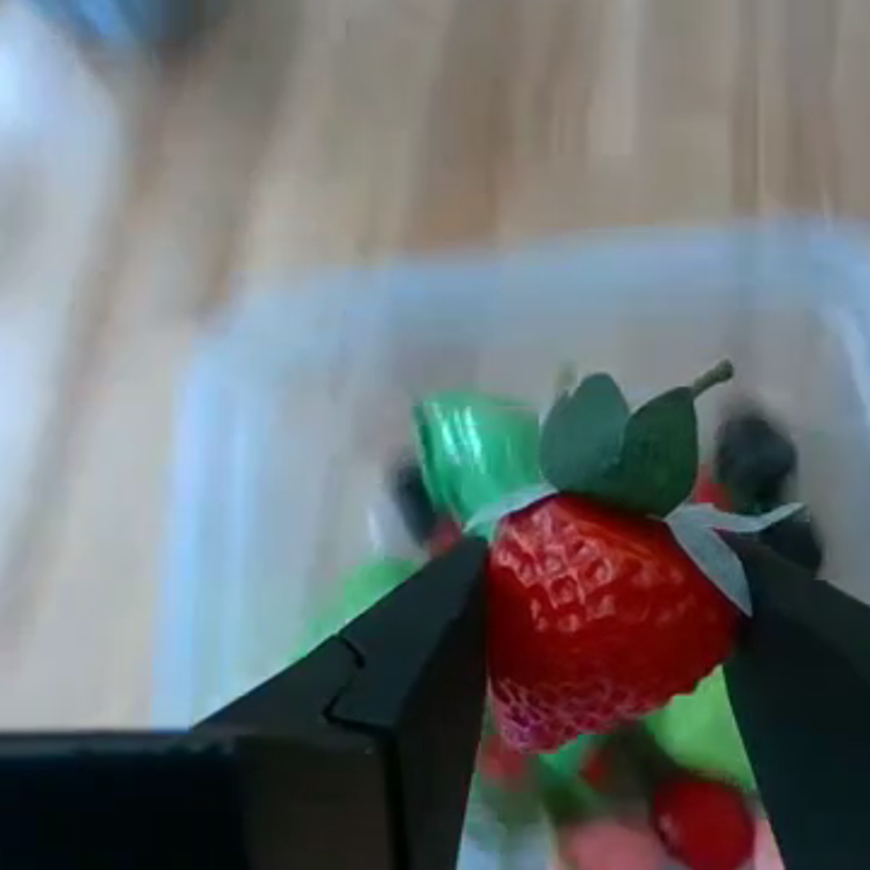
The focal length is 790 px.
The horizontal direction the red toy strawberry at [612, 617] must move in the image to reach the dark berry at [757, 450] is right.
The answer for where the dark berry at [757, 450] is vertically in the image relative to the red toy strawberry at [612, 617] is up.
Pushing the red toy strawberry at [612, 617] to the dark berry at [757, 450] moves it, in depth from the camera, farther
